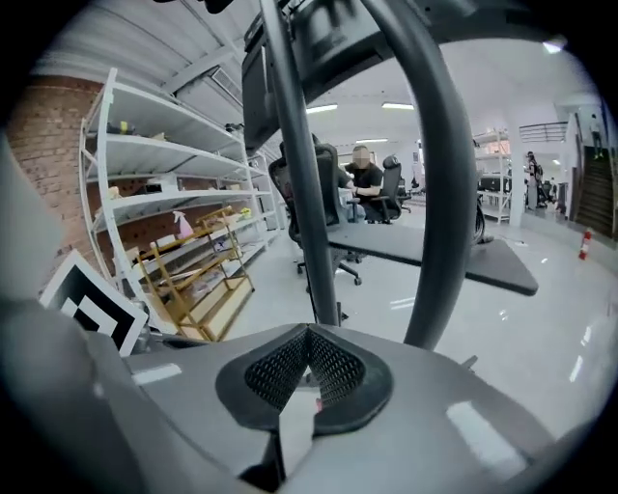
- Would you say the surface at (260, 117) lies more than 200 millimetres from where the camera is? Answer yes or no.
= Yes
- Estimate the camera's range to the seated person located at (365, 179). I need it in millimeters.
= 1493
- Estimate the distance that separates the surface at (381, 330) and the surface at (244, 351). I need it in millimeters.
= 840
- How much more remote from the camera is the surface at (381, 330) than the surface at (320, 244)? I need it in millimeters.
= 429
